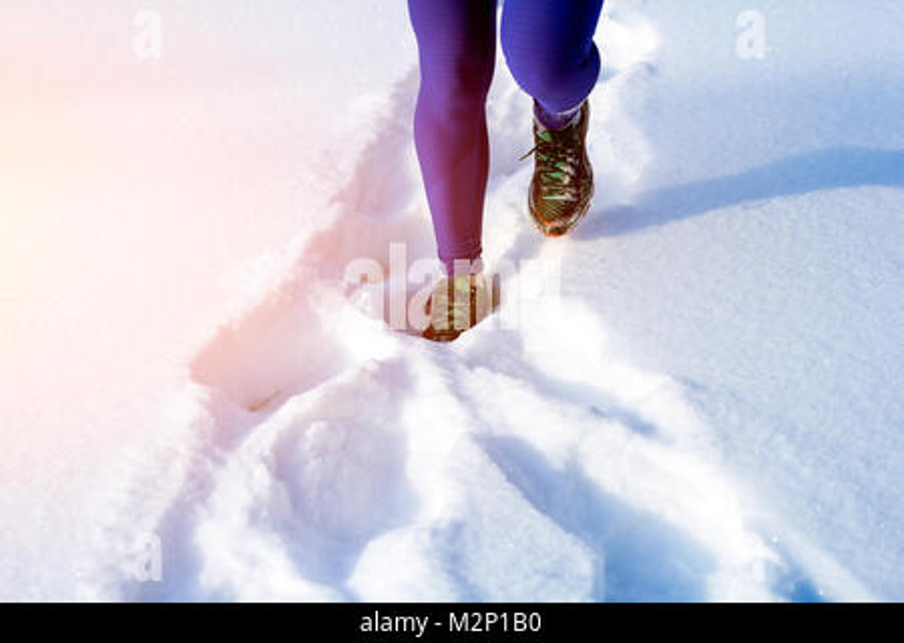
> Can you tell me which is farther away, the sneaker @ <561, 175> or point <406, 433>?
The sneaker @ <561, 175>.
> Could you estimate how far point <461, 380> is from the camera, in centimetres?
163.3 centimetres.
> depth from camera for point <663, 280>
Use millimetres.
1749 millimetres.
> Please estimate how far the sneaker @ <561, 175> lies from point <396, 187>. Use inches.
13.7 inches.
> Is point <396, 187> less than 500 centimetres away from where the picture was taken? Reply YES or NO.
YES.
